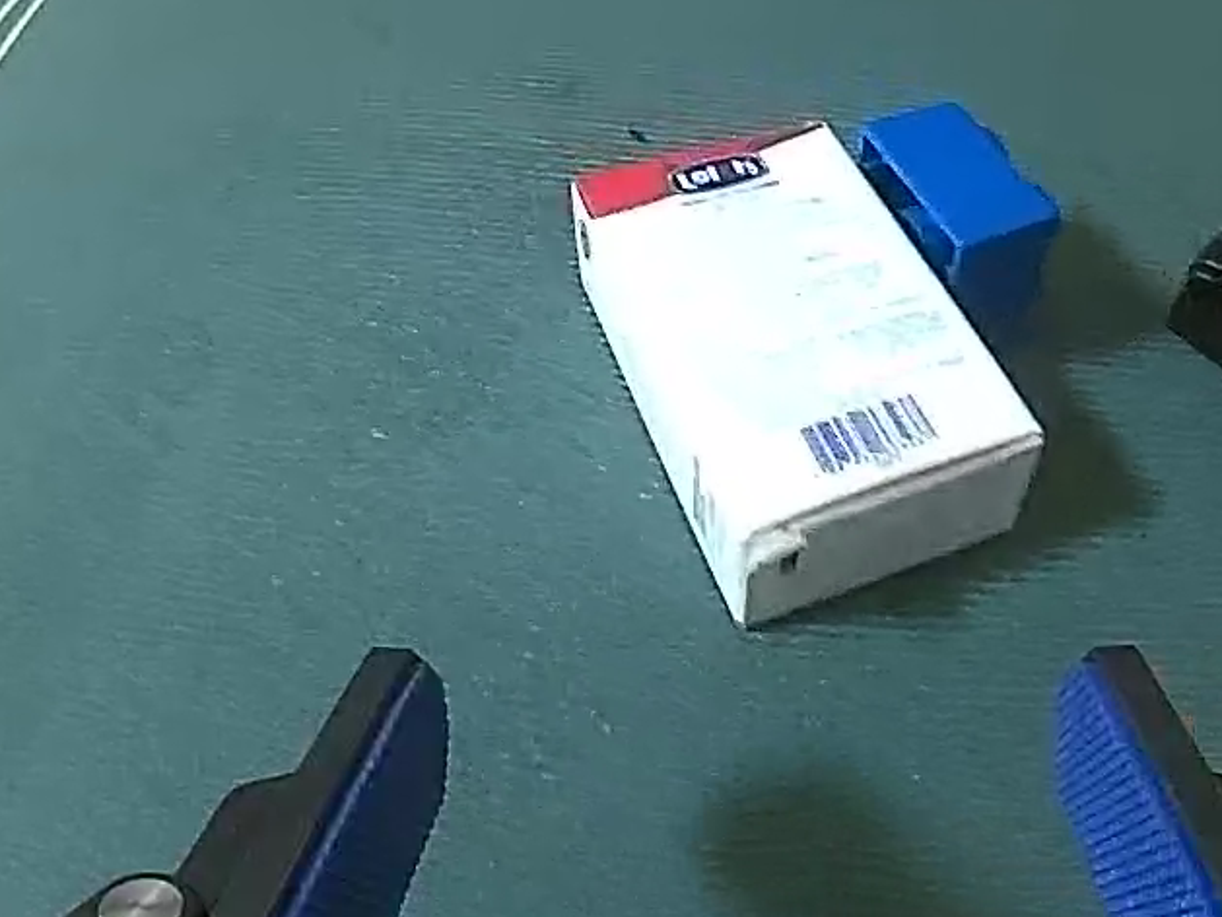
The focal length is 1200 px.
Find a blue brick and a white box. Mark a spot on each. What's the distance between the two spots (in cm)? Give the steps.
Blue brick: at (958, 204), depth ≈ 18.5 cm
White box: at (803, 370), depth ≈ 16.9 cm
Difference across the image ≈ 3.6 cm
Depth difference = 18.5 - 16.9 = 1.6 cm
Distance = √(difference across the image² + depth difference²) = √(3.6² + 1.6²) = 3.9 cm
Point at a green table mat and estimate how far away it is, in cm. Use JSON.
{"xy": [181, 428], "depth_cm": 19.6}
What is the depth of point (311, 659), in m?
0.166
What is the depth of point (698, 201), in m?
0.192
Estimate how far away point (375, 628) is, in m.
0.170
